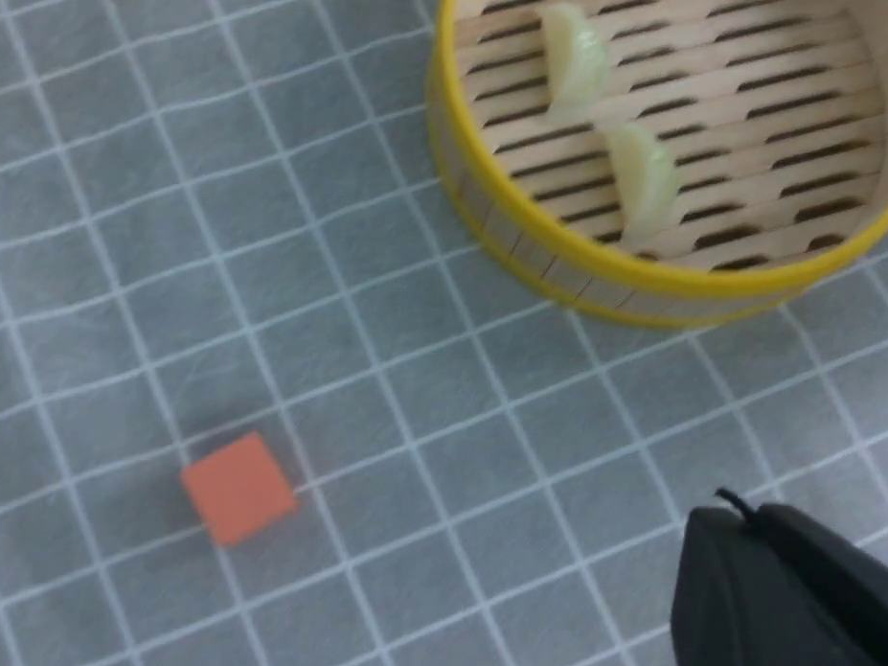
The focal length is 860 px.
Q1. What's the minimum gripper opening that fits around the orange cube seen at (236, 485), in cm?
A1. Looks like 3.6 centimeters.

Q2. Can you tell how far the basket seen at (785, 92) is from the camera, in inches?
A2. It's 16.2 inches away.

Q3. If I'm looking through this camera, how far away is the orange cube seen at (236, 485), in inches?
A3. Its depth is about 13.8 inches.

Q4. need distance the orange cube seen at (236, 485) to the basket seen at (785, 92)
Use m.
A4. About 0.311 meters, straight-line.

